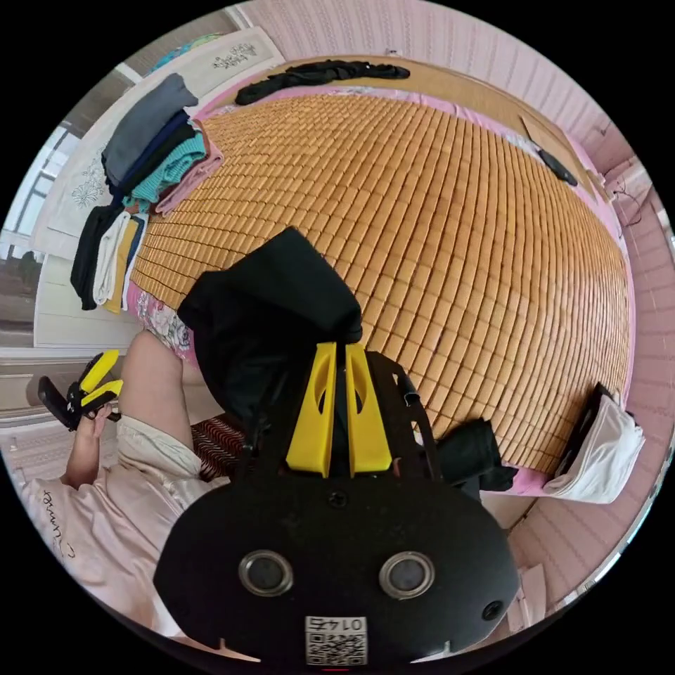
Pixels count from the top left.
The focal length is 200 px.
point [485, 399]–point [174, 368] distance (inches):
25.2
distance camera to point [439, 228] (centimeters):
25.5
